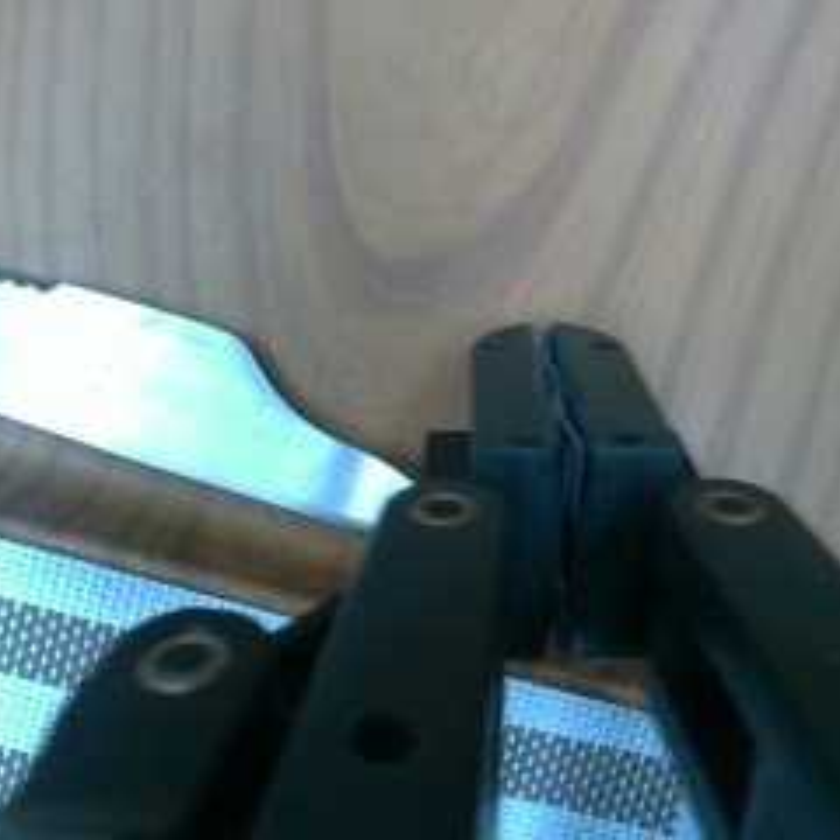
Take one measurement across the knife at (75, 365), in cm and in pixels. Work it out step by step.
Physical size ~ 2.0 cm
Edge pixels: (53, 433), (99, 297)
Apparent size = sqrt((99 - 53)**2 + (433 - 297)**2) = 144 px
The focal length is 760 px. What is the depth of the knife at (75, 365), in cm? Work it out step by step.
Distance from the camera = focal length * physical size / apparent size = 760 * 2.0 / 144 = 10.6 cm
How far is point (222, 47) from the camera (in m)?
0.105
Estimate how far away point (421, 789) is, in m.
0.047
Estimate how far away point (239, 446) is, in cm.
10.9
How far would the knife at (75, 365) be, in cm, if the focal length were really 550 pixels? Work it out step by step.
Distance from the camera = focal length * physical size / apparent size = 550 * 2.0 / 144 = 7.6 cm
